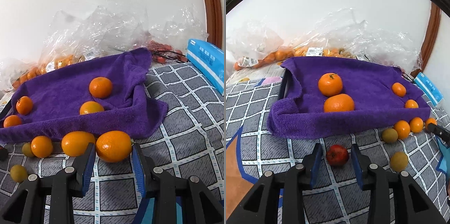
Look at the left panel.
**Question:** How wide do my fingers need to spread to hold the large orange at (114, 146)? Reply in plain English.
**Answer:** The real-world width of the large orange at (114, 146) is close to 3.3 cm.

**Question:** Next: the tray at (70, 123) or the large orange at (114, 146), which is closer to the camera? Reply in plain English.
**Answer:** Comparing the tray at (70, 123) with the large orange at (114, 146), the nearer to the camera is the large orange.

